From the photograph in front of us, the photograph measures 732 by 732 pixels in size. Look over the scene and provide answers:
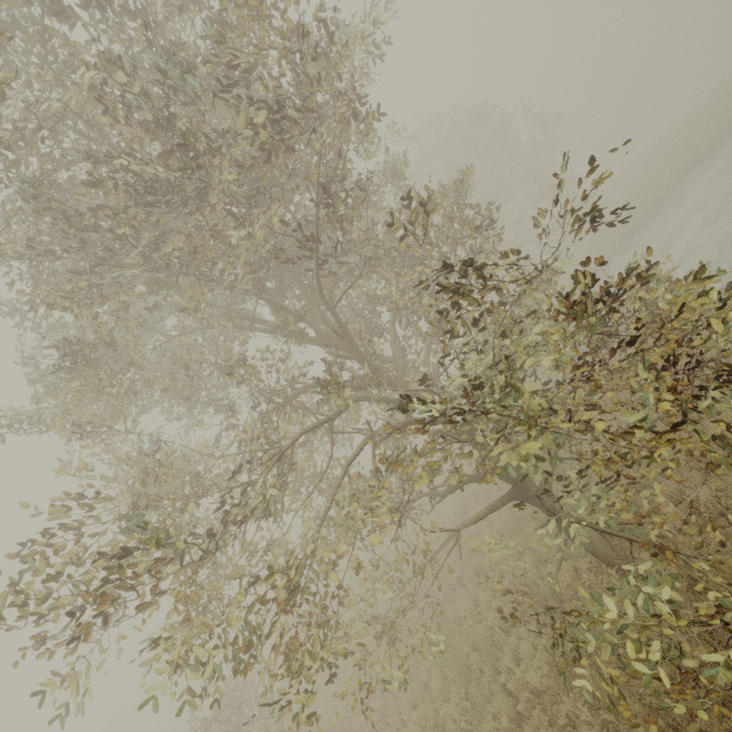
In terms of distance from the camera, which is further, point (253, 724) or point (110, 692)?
point (110, 692)

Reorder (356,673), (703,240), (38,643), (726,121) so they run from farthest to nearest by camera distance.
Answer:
(726,121), (703,240), (356,673), (38,643)

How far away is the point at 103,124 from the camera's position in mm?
5641

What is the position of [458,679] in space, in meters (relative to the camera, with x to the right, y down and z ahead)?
(2.30, 7.85, 9.16)

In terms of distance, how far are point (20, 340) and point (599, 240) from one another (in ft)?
108

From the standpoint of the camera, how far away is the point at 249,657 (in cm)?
475

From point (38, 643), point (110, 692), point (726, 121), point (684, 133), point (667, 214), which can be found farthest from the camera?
point (110, 692)

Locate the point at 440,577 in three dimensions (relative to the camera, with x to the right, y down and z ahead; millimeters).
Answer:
(2794, 7869, 13648)

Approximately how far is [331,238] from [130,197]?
2.66 metres

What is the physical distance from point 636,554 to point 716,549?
1.26m

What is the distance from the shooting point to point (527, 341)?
403 centimetres

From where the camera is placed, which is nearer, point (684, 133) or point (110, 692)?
point (684, 133)

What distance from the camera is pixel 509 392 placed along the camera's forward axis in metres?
4.38

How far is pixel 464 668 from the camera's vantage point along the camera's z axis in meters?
9.41

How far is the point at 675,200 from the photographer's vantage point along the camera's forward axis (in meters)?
21.7

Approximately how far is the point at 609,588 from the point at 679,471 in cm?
436

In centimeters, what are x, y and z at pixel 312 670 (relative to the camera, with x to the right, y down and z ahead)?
(-245, 1401, 1683)

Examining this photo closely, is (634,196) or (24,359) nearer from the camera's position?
(24,359)

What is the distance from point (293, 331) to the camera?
23.4 ft

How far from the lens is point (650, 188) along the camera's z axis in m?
26.0

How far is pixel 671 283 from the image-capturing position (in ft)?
22.9

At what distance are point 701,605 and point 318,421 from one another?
5.18m
